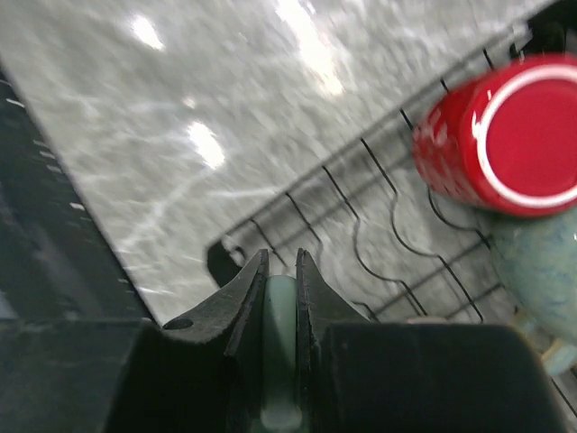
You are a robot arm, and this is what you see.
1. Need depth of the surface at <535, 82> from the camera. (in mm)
173 millimeters
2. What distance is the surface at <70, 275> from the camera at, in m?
0.327 meters
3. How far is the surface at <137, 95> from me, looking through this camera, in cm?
30.2 centimeters
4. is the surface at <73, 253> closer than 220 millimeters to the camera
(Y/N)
N
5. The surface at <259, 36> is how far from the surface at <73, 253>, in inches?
10.1 inches
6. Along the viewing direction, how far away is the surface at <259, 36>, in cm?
28.7 centimeters
